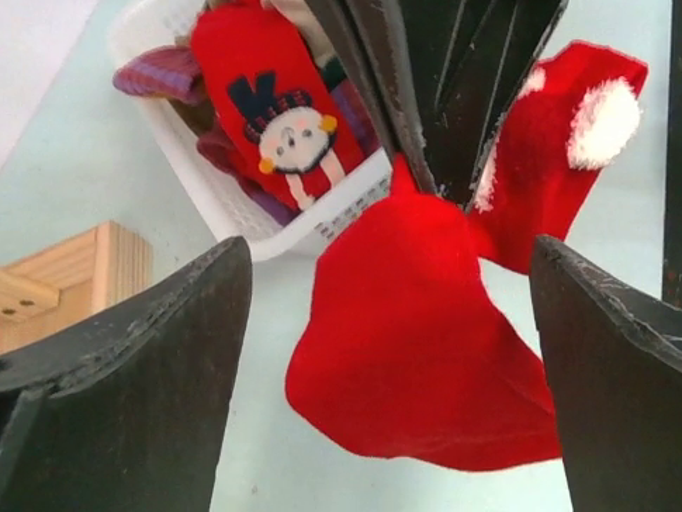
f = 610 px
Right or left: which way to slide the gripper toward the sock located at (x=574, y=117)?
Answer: Right.
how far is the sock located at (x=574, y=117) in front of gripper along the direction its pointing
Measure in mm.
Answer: 42 millimeters.
